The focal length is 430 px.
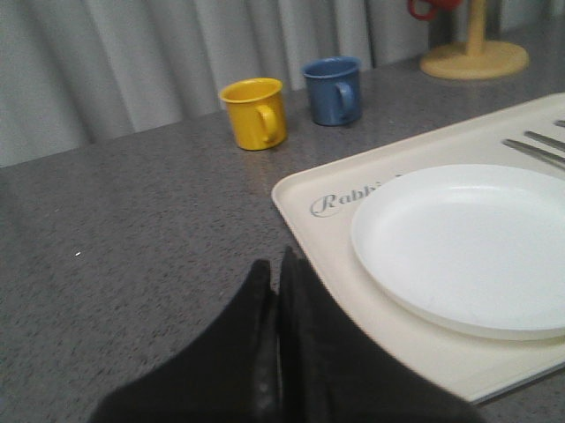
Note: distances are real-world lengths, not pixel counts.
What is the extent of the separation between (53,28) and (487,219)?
566 mm

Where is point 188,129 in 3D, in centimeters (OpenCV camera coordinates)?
(-13.9, -9.2, 63.6)

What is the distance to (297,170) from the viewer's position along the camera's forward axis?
47.5 cm

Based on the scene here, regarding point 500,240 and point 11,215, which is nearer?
point 500,240

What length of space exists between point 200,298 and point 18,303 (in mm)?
160

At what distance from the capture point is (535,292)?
0.280m

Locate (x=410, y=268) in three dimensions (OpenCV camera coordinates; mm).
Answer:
(93, 55, 315)

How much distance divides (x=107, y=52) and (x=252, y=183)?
0.988ft

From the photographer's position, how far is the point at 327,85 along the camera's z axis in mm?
524

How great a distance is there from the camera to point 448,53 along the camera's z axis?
69.2 cm

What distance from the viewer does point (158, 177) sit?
1.694ft

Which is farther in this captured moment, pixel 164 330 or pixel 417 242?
pixel 417 242

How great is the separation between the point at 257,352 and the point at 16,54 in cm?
62.4

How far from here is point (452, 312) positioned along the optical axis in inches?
10.90

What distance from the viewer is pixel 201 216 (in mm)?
426

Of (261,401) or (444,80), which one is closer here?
(261,401)

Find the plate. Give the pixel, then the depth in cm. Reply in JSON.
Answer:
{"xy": [469, 246], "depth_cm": 32.5}

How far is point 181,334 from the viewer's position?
301 millimetres
